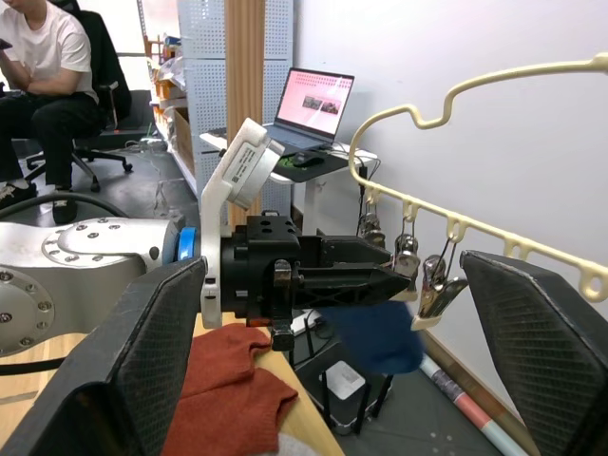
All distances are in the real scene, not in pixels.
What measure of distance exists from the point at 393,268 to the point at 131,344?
17.2 centimetres

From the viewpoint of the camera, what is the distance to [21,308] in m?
0.175

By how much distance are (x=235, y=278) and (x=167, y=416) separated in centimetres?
11.8

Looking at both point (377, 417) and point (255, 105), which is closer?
point (255, 105)

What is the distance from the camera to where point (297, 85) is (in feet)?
4.780

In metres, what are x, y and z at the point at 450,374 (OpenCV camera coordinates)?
(0.441, 0.444, 1.108)

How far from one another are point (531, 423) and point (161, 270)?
87 millimetres

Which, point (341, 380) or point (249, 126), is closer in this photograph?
point (249, 126)

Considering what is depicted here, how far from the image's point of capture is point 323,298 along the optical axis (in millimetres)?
204

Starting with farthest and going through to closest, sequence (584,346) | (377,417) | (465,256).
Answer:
(377,417) > (465,256) > (584,346)

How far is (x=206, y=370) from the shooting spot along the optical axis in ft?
1.275

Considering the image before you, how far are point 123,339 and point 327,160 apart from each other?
3.643 feet

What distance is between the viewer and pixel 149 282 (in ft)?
0.264

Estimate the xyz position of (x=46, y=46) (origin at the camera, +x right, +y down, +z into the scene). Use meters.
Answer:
(-1.243, -0.871, 1.778)

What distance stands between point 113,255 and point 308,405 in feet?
0.865

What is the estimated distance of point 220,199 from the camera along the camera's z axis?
19.1cm

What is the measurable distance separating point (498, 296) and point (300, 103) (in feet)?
4.710

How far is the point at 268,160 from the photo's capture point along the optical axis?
0.633 feet

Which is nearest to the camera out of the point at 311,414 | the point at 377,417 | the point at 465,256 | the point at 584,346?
the point at 584,346

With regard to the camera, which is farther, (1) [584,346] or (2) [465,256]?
(2) [465,256]

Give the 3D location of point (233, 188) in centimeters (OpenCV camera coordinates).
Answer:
(-3.6, -1.9, 19.2)

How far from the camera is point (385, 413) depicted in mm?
1015

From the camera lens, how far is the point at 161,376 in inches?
2.92
